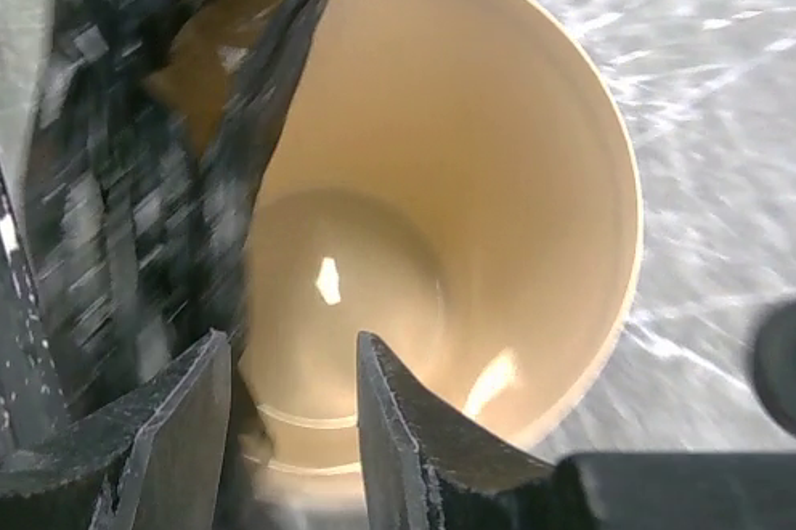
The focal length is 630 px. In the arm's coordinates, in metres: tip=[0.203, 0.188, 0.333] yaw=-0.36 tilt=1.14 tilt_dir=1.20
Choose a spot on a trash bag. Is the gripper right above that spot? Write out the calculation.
Trash bag: pixel (175, 65)
Spot straight below the gripper: (306, 410)
Gap right in the image ≈ -0.045 m
Gap up in the image ≈ 0.112 m
Image right, in the arm's axes = (cos(yaw), sin(yaw)) = (cos(-0.36), sin(-0.36)) = (0.936, -0.352)
Image up, in the arm's axes = (-sin(yaw), cos(yaw)) = (0.352, 0.936)
Move = gap right × image right + gap up × image up = -0.045 × (0.936, -0.352) + 0.112 × (0.352, 0.936) = (-0.003, 0.121) m
Target = tip + move = (0.203, 0.188) + (-0.003, 0.121) = (0.200, 0.309) m
Distance to move = √((-0.003)² + 0.121²) = 0.121 m
Lined up (within 0.02 m)? 0.121 ≥ 0.02, so no
